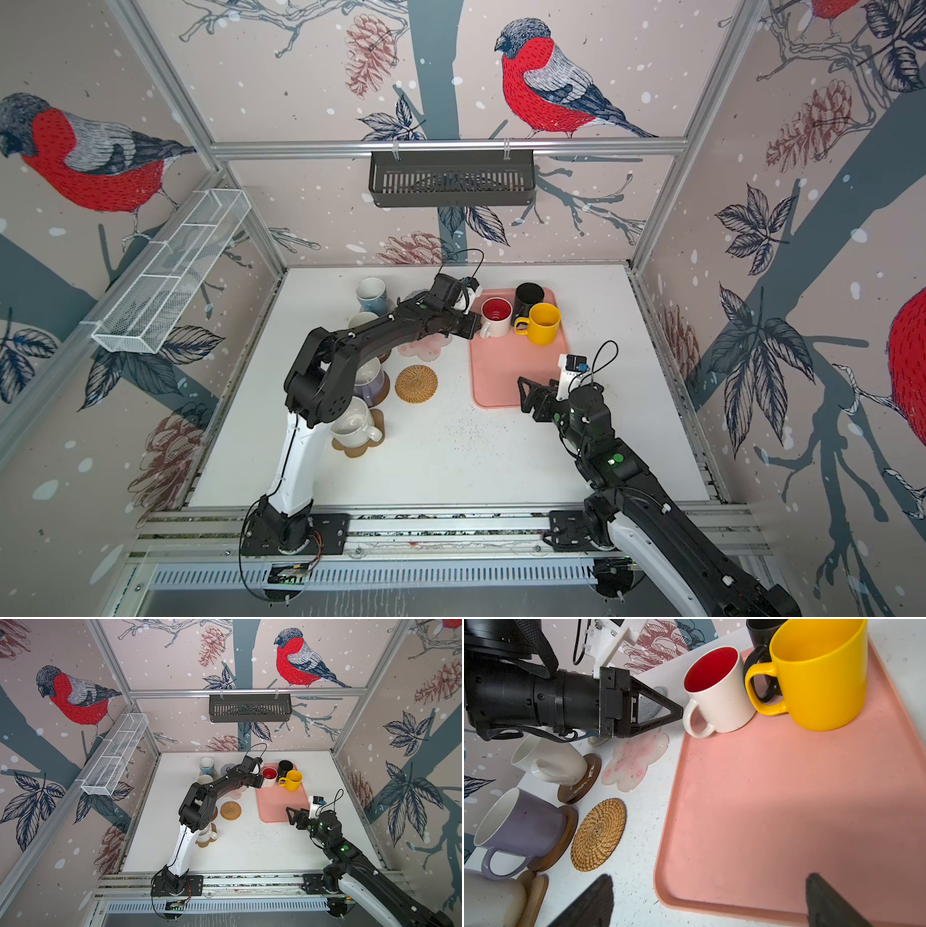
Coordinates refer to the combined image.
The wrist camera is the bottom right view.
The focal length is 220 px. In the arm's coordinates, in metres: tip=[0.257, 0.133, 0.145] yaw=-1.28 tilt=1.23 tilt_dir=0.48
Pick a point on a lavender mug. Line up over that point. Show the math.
Lavender mug: at (530, 826)
Where the gripper would land: (782, 919)
Error right in the picture ≈ -0.340 m
Error up in the picture ≈ 0.127 m
Picture right, in the arm's axes = (cos(yaw), sin(yaw)) = (cos(-1.28), sin(-1.28)) = (0.287, -0.958)
Picture up, in the arm's axes = (-sin(yaw), cos(yaw)) = (0.958, 0.287)
Move = error right * picture right + error up * picture up = -0.340 * (0.287, -0.958) + 0.127 * (0.958, 0.287) = (0.024, 0.362) m
Target = tip + move = (0.257, 0.133) + (0.024, 0.362) = (0.281, 0.495) m
Length of the move = sqrt(0.024^2 + 0.362^2) = 0.363 m
Lined up before the move (within 0.02 m)? 0.363 >= 0.02, so no
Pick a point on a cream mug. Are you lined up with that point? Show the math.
Cream mug: at (551, 763)
Where the gripper would land: (782, 919)
Error right in the picture ≈ -0.333 m
Error up in the picture ≈ 0.227 m
Picture right, in the arm's axes = (cos(yaw), sin(yaw)) = (cos(-1.28), sin(-1.28)) = (0.287, -0.958)
Picture up, in the arm's axes = (-sin(yaw), cos(yaw)) = (0.958, 0.287)
Move = error right * picture right + error up * picture up = -0.333 * (0.287, -0.958) + 0.227 * (0.958, 0.287) = (0.122, 0.384) m
Target = tip + move = (0.257, 0.133) + (0.122, 0.384) = (0.379, 0.517) m
Length of the move = sqrt(0.122^2 + 0.384^2) = 0.403 m
Lined up (within 0.02 m)? 0.403 >= 0.02, so no
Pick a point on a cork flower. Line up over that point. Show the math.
Cork flower: at (530, 905)
Where the gripper would land: (782, 919)
Error right in the picture ≈ -0.370 m
Error up in the picture ≈ 0.042 m
Picture right, in the arm's axes = (cos(yaw), sin(yaw)) = (cos(-1.28), sin(-1.28)) = (0.287, -0.958)
Picture up, in the arm's axes = (-sin(yaw), cos(yaw)) = (0.958, 0.287)
Move = error right * picture right + error up * picture up = -0.370 * (0.287, -0.958) + 0.042 * (0.958, 0.287) = (-0.066, 0.367) m
Target = tip + move = (0.257, 0.133) + (-0.066, 0.367) = (0.191, 0.500) m
Length of the move = sqrt((-0.066)^2 + 0.367^2) = 0.373 m
Lined up before the move (within 0.02 m)? 0.373 >= 0.02, so no
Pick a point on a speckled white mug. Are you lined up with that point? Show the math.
Speckled white mug: at (468, 902)
Where the gripper would land: (782, 919)
Error right in the picture ≈ -0.367 m
Error up in the picture ≈ 0.035 m
Picture right, in the arm's axes = (cos(yaw), sin(yaw)) = (cos(-1.28), sin(-1.28)) = (0.287, -0.958)
Picture up, in the arm's axes = (-sin(yaw), cos(yaw)) = (0.958, 0.287)
Move = error right * picture right + error up * picture up = -0.367 * (0.287, -0.958) + 0.035 * (0.958, 0.287) = (-0.072, 0.362) m
Target = tip + move = (0.257, 0.133) + (-0.072, 0.362) = (0.185, 0.495) m
Length of the move = sqrt((-0.072)^2 + 0.362^2) = 0.369 m
Lined up (within 0.02 m)? 0.369 >= 0.02, so no
